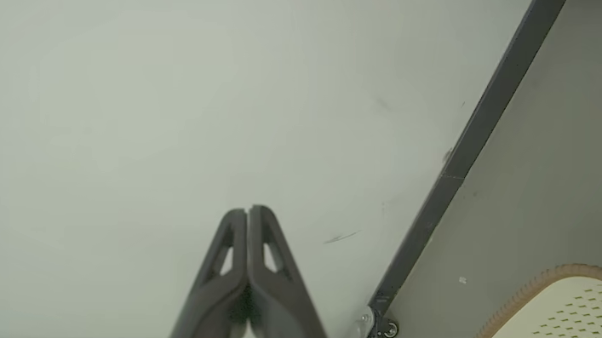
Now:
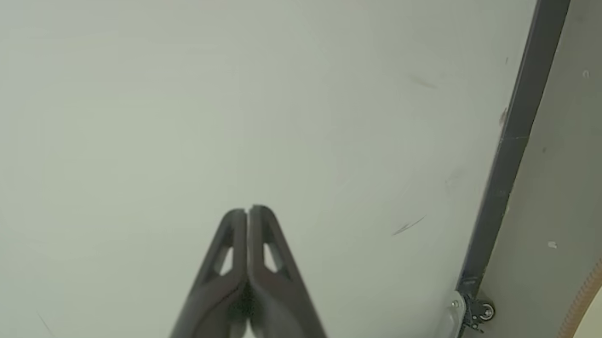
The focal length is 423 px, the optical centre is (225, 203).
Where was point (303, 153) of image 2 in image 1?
[261, 147]
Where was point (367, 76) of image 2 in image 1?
[338, 86]
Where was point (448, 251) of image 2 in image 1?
[369, 269]
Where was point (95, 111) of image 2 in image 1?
[58, 51]
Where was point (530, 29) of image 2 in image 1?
[490, 80]
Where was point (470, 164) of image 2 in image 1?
[408, 193]
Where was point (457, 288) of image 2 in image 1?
[370, 304]
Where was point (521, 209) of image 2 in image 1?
[442, 243]
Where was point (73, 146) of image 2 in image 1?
[25, 84]
